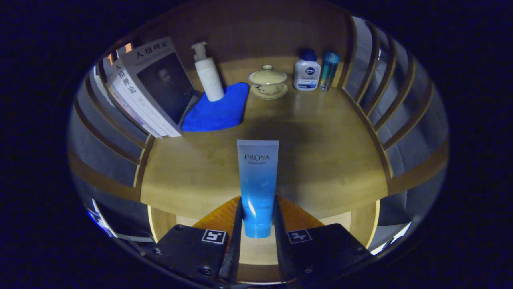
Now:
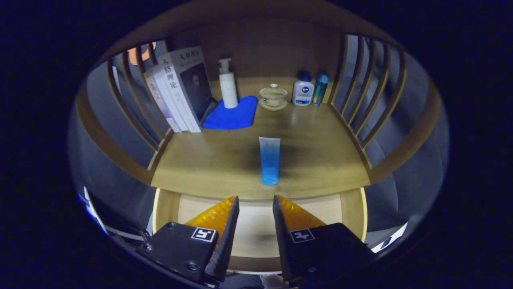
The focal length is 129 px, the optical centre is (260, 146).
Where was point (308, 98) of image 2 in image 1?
[314, 82]
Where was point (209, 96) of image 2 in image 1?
[190, 89]
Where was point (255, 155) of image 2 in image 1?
hidden
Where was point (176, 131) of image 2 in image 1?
[156, 137]
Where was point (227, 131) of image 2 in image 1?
[210, 133]
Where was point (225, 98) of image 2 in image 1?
[206, 89]
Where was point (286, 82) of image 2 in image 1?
[284, 62]
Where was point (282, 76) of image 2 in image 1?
[279, 56]
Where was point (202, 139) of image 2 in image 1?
[184, 145]
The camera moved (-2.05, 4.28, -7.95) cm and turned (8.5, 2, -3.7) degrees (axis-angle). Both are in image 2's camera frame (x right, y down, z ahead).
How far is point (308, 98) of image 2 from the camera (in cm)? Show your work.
Match in image 1: (314, 82)
Lens distortion: too large to triangulate
Depth: about 36.2 cm
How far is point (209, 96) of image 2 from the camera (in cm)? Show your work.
Match in image 1: (190, 89)
Lens distortion: too large to triangulate
Depth: about 36.4 cm
